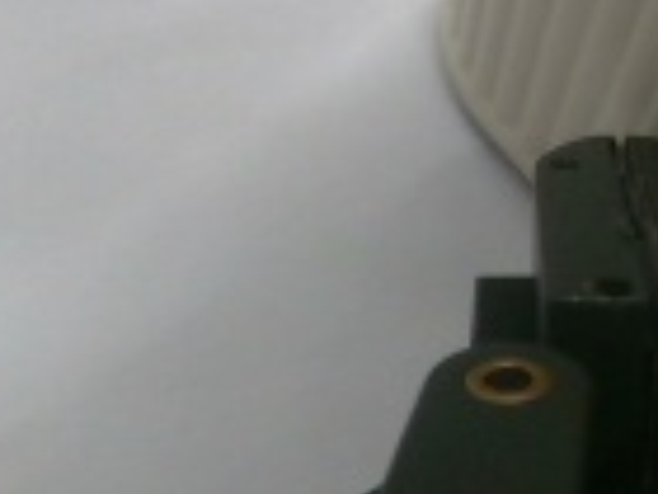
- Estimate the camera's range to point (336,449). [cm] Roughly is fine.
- Looks like 11 centimetres.
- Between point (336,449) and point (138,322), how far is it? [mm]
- Best guess: 27 millimetres.
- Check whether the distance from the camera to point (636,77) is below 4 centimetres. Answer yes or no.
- no
